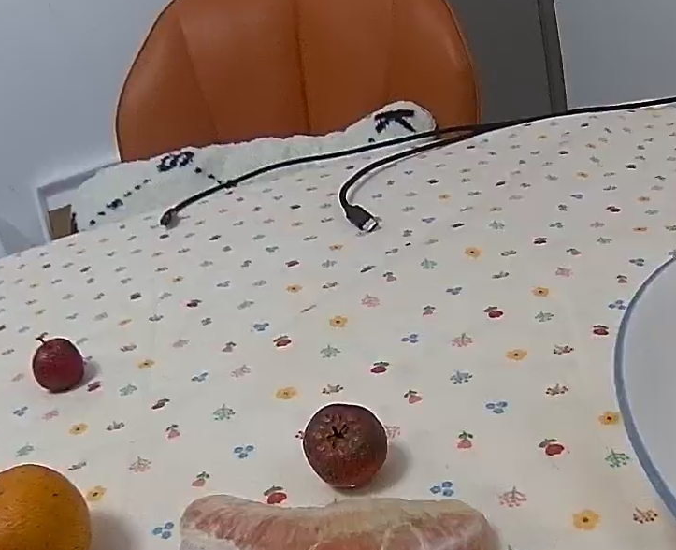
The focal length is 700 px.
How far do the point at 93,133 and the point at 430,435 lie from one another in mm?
1614

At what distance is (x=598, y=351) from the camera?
0.821 ft

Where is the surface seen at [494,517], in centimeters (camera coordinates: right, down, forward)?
(4.6, 6.8, 18.9)

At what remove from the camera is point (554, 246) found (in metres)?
0.333

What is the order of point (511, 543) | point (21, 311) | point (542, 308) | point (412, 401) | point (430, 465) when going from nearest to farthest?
point (511, 543) < point (430, 465) < point (412, 401) < point (542, 308) < point (21, 311)

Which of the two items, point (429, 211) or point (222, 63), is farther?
point (222, 63)

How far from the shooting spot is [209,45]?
906 millimetres

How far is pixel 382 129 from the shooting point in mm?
788

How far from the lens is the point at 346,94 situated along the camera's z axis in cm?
88.7

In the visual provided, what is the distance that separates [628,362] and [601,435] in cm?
4.2

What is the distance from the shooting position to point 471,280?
1.043ft

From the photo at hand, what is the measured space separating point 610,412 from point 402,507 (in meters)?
0.086

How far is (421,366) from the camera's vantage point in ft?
0.865

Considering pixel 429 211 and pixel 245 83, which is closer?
pixel 429 211

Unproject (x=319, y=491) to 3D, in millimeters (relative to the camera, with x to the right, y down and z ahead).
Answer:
(-5, 68, 213)

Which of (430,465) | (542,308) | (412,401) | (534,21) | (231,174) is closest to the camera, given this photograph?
(430,465)

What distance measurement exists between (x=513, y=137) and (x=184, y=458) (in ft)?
1.193

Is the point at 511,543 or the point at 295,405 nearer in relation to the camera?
the point at 511,543

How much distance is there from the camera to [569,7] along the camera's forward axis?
1.587 m

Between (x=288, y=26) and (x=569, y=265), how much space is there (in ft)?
2.279

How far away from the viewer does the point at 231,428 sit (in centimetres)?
25.0

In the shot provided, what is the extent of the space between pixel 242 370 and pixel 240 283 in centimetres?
8.9

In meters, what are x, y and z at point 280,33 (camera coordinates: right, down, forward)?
(-0.069, -0.328, 0.902)
